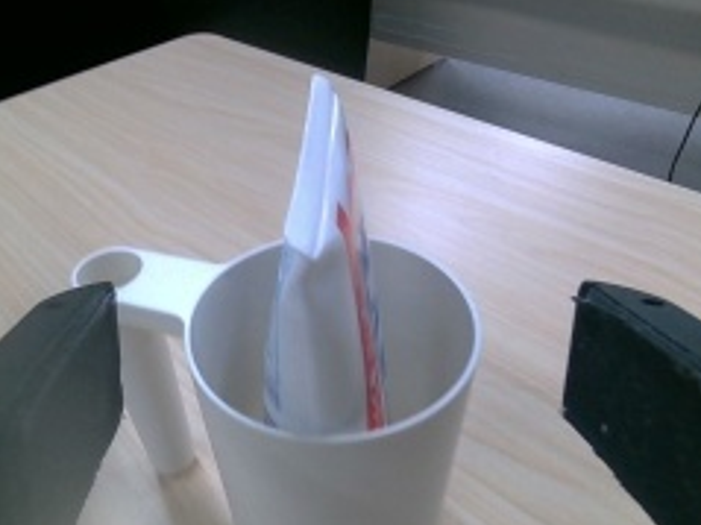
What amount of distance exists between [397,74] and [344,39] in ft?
2.053

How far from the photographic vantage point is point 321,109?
13.5 centimetres

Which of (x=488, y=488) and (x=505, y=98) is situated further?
(x=505, y=98)

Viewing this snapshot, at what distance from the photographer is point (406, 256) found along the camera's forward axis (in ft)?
0.616

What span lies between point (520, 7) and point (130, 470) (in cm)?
142.5

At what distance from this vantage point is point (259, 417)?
0.668ft

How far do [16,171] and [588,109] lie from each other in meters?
1.674

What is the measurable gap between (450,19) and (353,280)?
1.573 meters

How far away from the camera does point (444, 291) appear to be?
7.08 inches

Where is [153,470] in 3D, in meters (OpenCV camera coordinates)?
(-0.077, 0.081, 0.240)

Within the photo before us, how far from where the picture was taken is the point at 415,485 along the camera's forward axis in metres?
0.160

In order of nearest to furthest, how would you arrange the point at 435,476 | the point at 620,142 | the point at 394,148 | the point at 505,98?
the point at 435,476 < the point at 394,148 < the point at 620,142 < the point at 505,98

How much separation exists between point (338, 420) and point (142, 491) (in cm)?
13.4

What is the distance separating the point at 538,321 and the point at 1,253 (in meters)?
0.297

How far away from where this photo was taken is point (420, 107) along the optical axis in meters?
0.488

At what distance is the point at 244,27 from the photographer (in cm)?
128.6

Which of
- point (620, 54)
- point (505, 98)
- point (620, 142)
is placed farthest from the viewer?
point (505, 98)

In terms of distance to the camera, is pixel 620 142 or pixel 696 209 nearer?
pixel 696 209

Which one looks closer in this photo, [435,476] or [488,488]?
[435,476]

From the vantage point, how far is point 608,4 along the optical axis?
1.318 m

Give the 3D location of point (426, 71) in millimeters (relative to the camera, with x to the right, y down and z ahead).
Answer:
(235, -603, 2067)

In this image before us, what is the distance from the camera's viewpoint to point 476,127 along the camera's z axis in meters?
0.460

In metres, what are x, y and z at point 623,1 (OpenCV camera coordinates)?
(0.521, -0.503, 1.296)
